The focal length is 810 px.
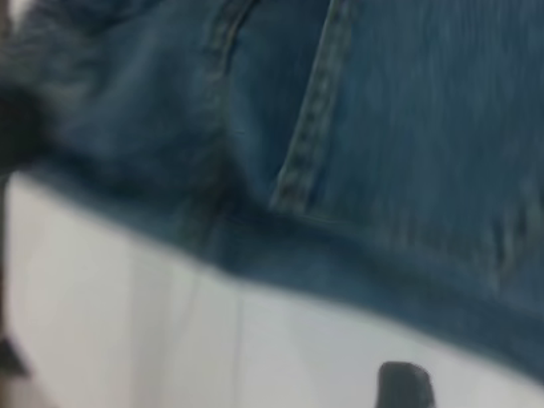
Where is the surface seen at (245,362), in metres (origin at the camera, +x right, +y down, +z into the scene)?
(-0.014, 0.085, 0.435)

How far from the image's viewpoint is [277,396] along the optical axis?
407mm

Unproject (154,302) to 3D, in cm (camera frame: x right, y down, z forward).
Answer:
(-7.7, 6.5, 54.0)

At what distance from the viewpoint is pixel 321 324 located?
367 millimetres

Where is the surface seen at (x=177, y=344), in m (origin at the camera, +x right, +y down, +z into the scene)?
(-0.059, 0.088, 0.511)

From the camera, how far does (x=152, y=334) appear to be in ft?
1.796

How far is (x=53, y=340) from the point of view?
0.742m

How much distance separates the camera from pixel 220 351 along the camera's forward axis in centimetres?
46.0

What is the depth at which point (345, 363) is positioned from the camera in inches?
13.87

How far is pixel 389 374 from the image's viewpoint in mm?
118

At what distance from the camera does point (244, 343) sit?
0.435 m

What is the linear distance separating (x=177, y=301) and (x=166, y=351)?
1.59 inches

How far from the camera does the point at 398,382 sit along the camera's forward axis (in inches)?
4.49
